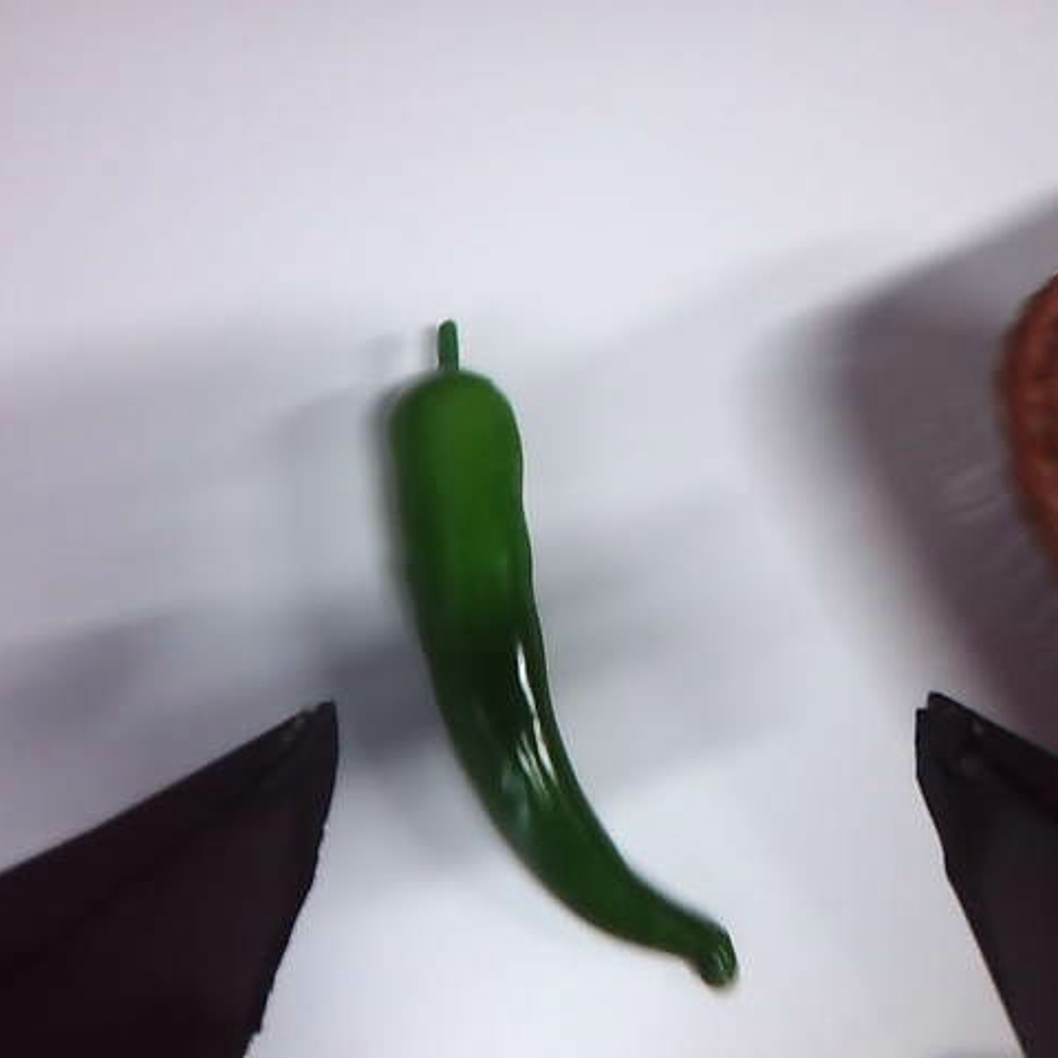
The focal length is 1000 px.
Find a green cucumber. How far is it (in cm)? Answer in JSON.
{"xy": [505, 664], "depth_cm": 23.5}
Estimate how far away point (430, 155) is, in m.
0.29
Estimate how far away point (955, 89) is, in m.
0.37
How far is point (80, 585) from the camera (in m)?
0.23
